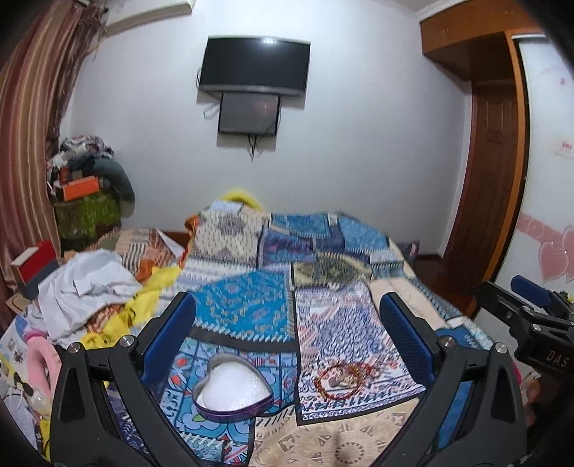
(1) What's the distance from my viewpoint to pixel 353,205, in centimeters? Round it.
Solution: About 170 cm
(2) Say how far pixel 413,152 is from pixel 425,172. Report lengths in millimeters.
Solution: About 234 mm
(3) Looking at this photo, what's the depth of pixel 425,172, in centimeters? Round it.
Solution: About 166 cm
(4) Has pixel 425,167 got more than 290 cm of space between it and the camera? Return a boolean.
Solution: False
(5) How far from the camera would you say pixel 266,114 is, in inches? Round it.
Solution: About 51 in
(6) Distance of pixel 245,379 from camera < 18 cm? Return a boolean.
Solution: False
